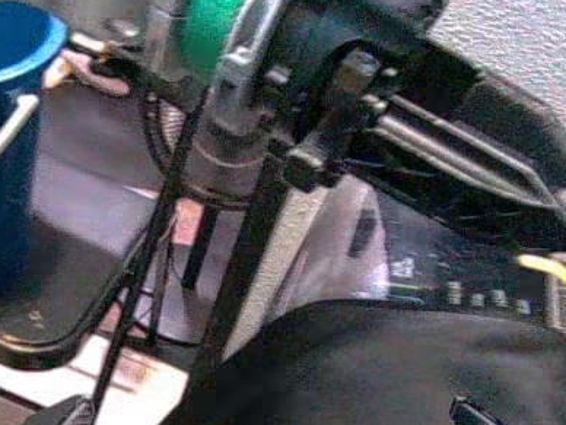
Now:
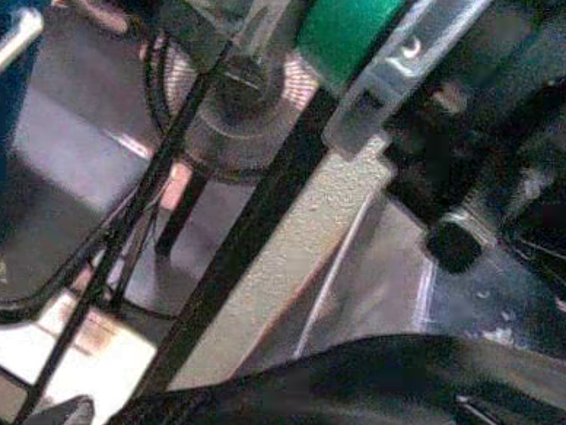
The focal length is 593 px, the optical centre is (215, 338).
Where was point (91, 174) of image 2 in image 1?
[107, 223]
